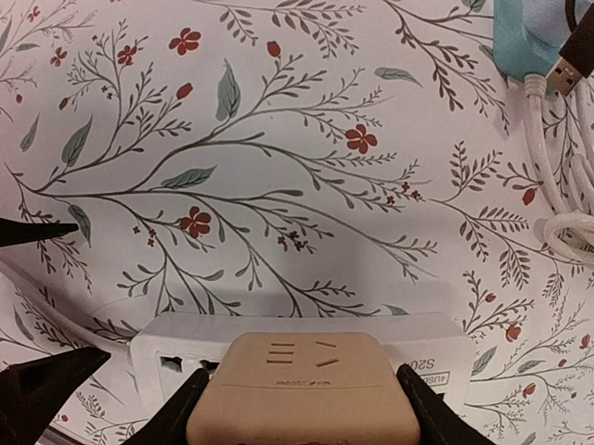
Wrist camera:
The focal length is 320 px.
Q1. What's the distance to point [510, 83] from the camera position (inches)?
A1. 5.5 in

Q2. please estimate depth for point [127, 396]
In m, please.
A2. 0.157 m

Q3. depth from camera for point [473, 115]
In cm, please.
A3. 14.1 cm

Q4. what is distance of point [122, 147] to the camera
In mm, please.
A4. 146 mm

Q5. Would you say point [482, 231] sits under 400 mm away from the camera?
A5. yes

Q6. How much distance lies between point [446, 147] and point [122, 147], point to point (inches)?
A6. 6.6 in

